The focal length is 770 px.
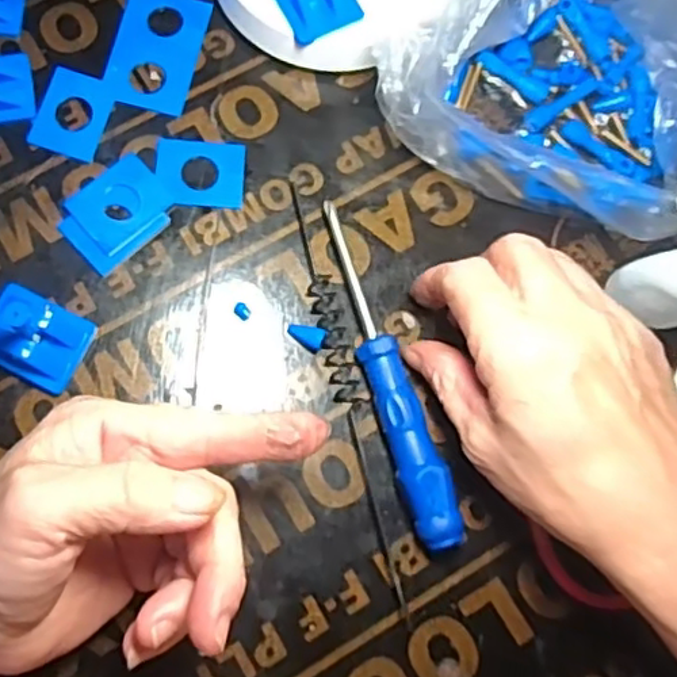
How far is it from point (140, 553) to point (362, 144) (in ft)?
0.698

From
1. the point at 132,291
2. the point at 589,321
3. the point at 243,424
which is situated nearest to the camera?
the point at 243,424

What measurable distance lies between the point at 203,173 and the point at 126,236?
47 millimetres

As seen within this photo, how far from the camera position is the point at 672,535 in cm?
27.6

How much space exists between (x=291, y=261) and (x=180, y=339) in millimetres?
62

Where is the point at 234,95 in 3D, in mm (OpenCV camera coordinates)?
(-51, -117, 361)

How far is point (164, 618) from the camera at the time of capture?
0.246 meters

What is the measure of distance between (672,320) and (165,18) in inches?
10.58

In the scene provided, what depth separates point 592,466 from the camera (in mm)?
278

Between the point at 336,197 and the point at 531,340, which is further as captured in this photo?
the point at 336,197

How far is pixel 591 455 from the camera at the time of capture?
0.277 meters

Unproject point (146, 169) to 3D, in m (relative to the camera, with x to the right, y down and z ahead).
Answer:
(-0.089, -0.078, 0.342)

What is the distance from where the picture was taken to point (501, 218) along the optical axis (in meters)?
0.377

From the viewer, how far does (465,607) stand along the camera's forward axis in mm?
334

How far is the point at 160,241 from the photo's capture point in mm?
337

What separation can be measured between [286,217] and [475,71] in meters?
0.121

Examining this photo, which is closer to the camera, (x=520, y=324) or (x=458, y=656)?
(x=520, y=324)

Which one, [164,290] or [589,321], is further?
[164,290]

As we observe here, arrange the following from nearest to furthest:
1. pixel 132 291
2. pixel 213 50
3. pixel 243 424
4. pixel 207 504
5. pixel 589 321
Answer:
pixel 207 504
pixel 243 424
pixel 589 321
pixel 132 291
pixel 213 50

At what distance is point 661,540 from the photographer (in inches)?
10.86

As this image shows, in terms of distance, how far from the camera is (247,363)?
0.334m

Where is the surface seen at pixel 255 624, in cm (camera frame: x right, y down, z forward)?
(-3.5, 11.5, 31.3)

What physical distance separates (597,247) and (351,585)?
0.192m
